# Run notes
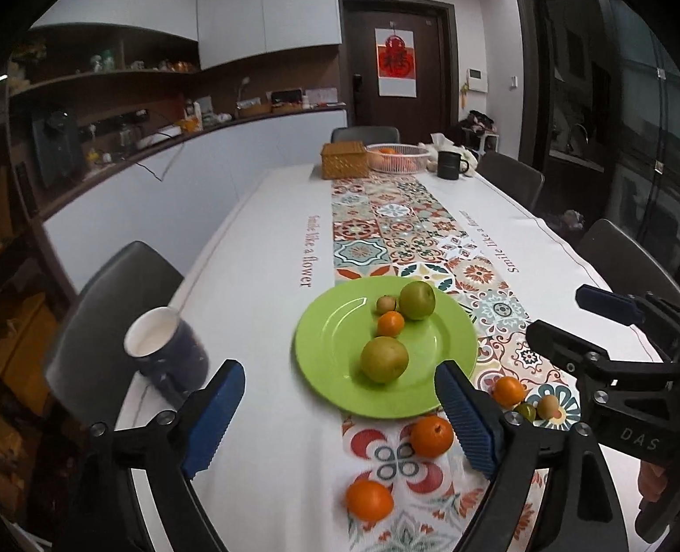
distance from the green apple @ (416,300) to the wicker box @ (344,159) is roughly 27.4 inches
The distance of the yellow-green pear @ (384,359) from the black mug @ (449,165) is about 33.2 inches.
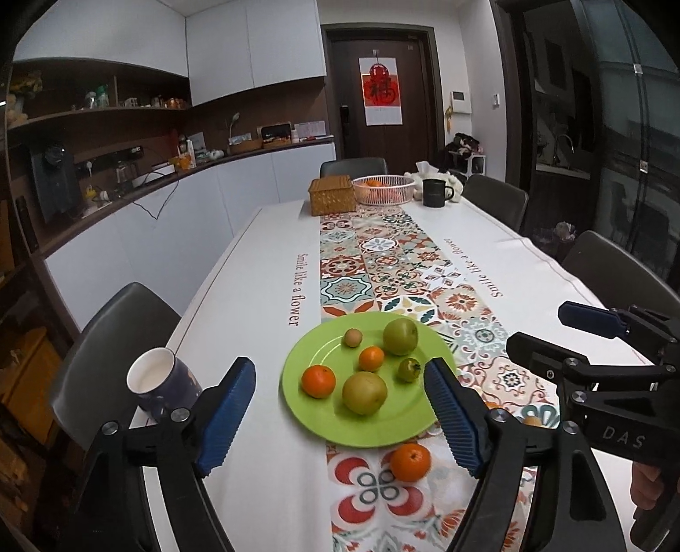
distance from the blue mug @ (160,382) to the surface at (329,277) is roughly 15.5 inches
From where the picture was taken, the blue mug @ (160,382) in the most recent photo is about 10.1 inches away.
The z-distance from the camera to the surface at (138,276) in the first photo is 16.4 inches.
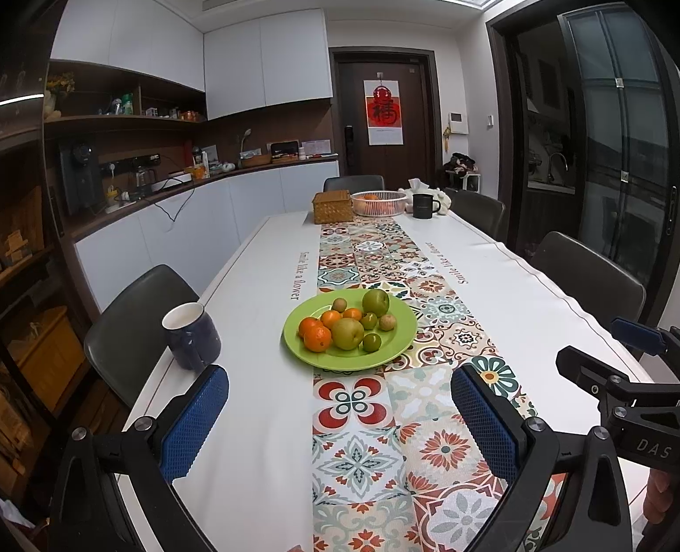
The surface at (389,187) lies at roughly 101.7 inches from the camera.
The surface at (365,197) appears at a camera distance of 49.2 inches.
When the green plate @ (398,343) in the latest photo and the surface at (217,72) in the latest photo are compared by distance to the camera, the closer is the green plate @ (398,343) in the latest photo.
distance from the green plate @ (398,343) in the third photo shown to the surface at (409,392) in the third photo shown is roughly 3.4 inches
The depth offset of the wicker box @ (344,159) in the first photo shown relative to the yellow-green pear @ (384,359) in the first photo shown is 24.0 inches.
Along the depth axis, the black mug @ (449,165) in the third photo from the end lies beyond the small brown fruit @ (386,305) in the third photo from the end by 19.8 inches.
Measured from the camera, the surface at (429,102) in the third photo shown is 83.9 inches away.
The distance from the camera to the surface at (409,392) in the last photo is 13.0 inches.
